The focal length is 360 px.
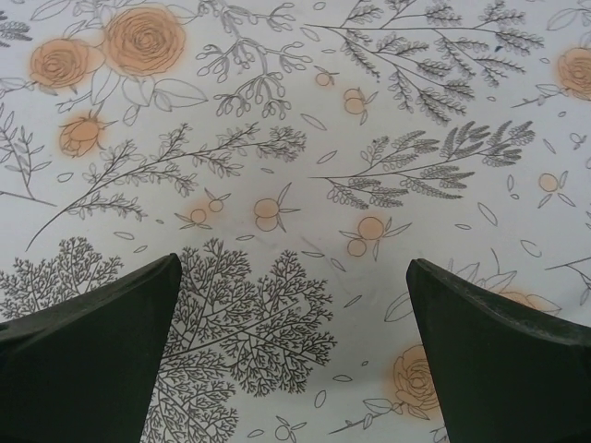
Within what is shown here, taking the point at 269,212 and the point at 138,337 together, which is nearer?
the point at 138,337

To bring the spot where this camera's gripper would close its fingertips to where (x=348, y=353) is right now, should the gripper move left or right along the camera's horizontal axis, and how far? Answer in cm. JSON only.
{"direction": "right", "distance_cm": 2.3}

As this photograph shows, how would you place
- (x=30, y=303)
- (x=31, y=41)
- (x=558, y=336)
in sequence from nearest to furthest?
(x=558, y=336) < (x=30, y=303) < (x=31, y=41)

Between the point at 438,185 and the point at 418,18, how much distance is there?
3.52 inches

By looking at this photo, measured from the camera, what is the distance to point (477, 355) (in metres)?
0.092

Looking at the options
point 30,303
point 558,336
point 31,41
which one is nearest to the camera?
point 558,336

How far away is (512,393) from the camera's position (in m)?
0.077

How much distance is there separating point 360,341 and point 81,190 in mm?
140

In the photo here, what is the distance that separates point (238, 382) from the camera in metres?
0.149

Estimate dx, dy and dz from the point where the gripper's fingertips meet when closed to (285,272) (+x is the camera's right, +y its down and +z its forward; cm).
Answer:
(-0.3, 0.4, 1.0)

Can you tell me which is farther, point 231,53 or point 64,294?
point 231,53

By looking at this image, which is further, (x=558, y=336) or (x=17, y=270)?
(x=17, y=270)

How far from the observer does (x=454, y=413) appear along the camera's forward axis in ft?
0.344

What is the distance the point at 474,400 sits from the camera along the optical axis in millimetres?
94

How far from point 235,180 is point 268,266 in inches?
1.65

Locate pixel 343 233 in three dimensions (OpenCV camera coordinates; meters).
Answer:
(0.020, 0.006, 0.163)

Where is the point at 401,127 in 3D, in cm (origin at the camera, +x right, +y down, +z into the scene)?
(5.0, -4.4, 17.4)

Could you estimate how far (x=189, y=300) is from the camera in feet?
0.508

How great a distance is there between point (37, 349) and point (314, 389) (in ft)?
0.360

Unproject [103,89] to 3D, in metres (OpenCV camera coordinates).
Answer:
(-0.092, -0.062, 0.171)

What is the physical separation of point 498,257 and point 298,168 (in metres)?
0.100

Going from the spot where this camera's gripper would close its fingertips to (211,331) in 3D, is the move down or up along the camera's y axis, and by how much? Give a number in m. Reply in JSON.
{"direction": "down", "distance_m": 0.028}

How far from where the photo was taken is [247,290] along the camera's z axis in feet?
0.514

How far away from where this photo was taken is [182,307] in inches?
6.07

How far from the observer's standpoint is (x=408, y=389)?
0.152m

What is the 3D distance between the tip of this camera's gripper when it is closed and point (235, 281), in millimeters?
28

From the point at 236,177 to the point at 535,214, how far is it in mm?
140
